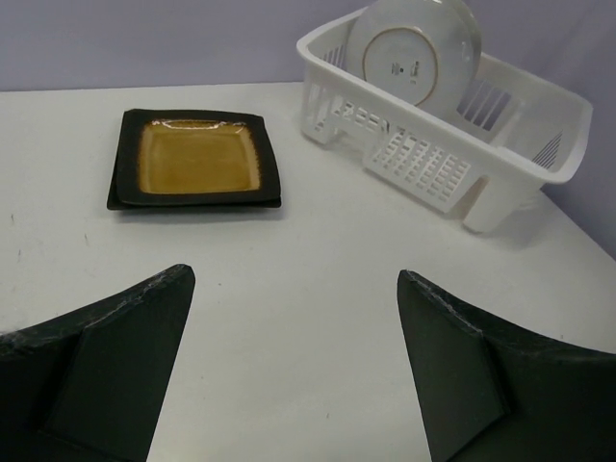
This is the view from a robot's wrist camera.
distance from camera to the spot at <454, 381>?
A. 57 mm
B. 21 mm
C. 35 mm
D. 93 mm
D
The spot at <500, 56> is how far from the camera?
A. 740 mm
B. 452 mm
A
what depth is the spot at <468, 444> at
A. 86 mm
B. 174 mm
A
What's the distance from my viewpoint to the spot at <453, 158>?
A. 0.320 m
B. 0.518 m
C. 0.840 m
B
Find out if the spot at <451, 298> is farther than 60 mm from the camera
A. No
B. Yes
B
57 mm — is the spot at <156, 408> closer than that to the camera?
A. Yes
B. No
B
